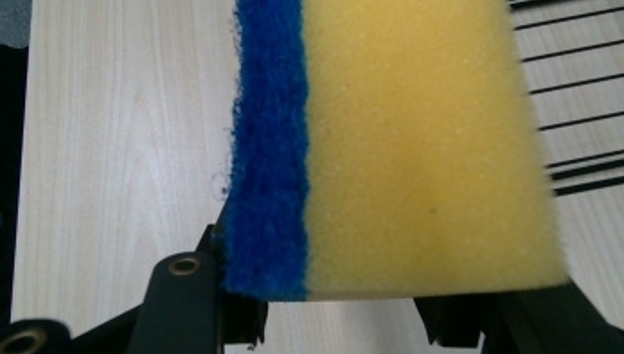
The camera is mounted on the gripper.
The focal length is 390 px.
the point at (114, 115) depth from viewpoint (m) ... 0.223
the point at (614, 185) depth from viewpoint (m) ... 0.207
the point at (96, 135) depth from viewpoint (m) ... 0.220
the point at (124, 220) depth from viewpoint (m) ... 0.205
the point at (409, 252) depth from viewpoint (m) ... 0.062
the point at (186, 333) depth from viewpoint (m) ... 0.058
